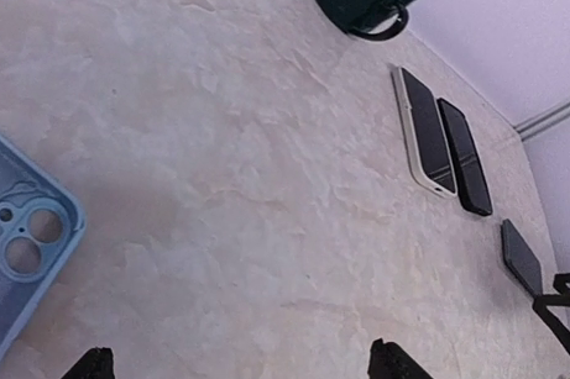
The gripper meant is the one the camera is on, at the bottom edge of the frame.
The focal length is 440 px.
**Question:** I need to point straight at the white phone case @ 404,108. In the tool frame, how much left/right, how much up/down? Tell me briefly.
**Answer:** Move 17.6 centimeters right and 6.2 centimeters down.

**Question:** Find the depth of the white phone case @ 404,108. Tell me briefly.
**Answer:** Roughly 43.5 centimeters from the viewpoint.

